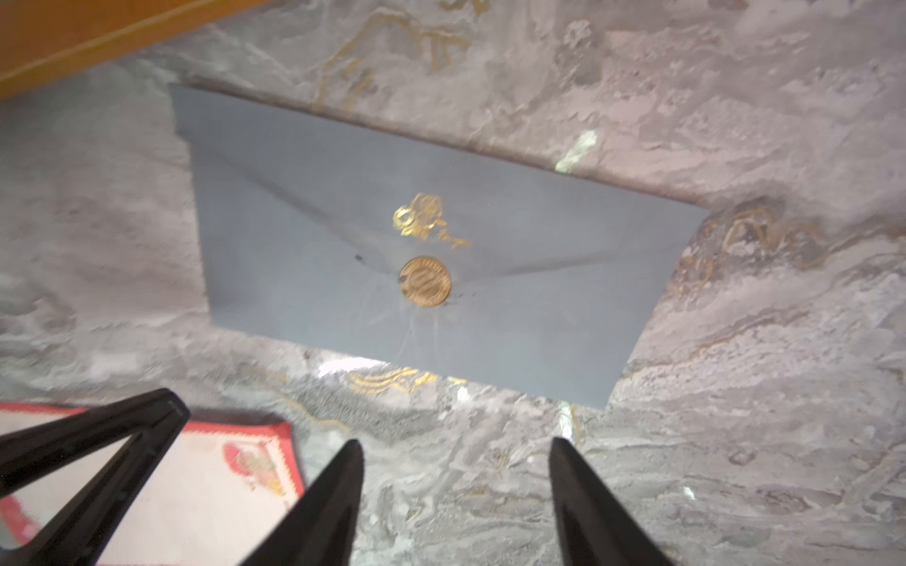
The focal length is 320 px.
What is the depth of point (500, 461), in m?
0.20
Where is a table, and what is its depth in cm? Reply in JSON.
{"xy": [735, 440], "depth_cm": 18.5}
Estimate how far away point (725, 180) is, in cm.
13.2
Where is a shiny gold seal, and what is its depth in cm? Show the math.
Position in the image: (424, 283)
Edge pixels: (399, 282), (452, 282)
Size in pixels = 452 − 399 = 53 px
Actual size ≈ 2.6 cm
Distance = focal length × actual size / size in pixels = 320 × 2.6 / 53 = 15.7 cm
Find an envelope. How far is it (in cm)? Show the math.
Position in the image: (342, 195)
Edge pixels: (197, 202), (651, 312)
Size in pixels = √((651 − 197)² + (312 − 202)²) = 467 px
Actual size ≈ 22.0 cm
Distance = focal length × actual size / size in pixels = 320 × 22.0 / 467 = 15.1 cm
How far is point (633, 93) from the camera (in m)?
0.12
